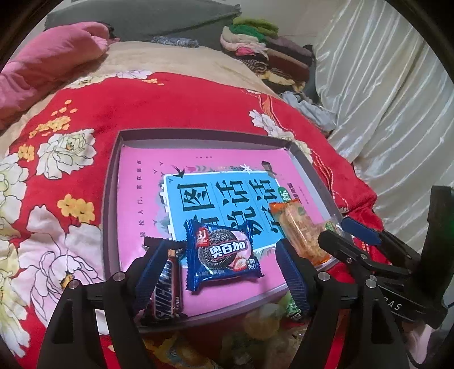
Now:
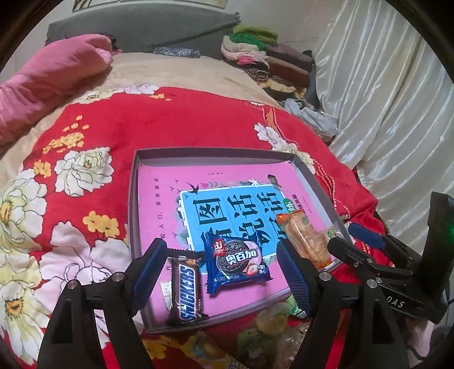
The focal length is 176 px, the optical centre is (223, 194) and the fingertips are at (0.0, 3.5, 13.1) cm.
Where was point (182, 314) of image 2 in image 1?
[157, 313]
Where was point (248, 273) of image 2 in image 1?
[236, 268]
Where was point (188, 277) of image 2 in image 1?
[165, 271]
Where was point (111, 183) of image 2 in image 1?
[91, 165]
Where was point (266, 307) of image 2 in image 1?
[255, 308]
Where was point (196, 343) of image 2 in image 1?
[173, 348]
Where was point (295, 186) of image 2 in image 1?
[291, 174]
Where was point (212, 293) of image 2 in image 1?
[193, 290]
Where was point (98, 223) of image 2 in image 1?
[72, 207]
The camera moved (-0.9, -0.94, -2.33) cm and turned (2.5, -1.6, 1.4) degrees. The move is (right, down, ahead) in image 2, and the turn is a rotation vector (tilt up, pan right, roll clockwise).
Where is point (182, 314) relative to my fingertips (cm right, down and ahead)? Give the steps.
In image 1: (157, 313)
Lens distortion: too large to triangulate
Estimated depth ≈ 12.5 cm
Right of the camera ≈ -3.6 cm
Down from the camera ≈ 10.5 cm
Offset = (right, down, depth) - fingertips = (-3.6, 10.5, 12.5) - (0.0, 3.5, 13.1) = (-3.6, 7.0, -0.6) cm
Would closing now pinch that exact spot? no
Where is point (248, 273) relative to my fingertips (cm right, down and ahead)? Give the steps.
In image 1: (236, 268)
Lens distortion: small
Corrected for the turn = (236, 268) rotated by (-2.5, 1.6, -1.4) degrees = (243, 277)
Disparity in x = 243 - 248 = -5 px, too small to triangulate
Estimated depth ≈ 16.1 cm
Right of the camera ≈ 2.5 cm
Down from the camera ≈ 7.9 cm
Offset = (right, down, depth) - fingertips = (2.5, 7.9, 16.1) - (0.0, 3.5, 13.1) = (2.5, 4.4, 3.0) cm
Would closing now pinch that exact spot? no
